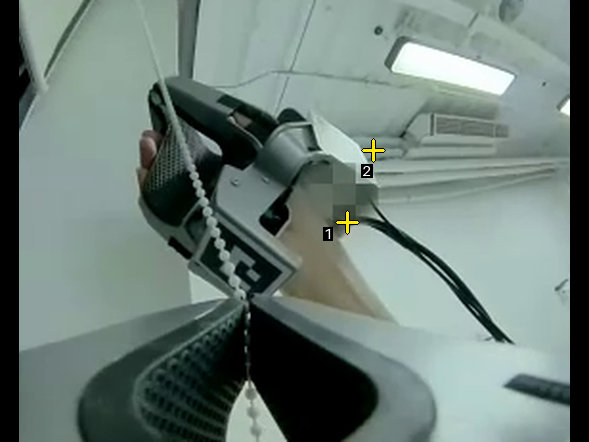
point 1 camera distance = 24.3 cm
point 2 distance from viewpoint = 229.0 cm
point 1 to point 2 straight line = 220.9 cm
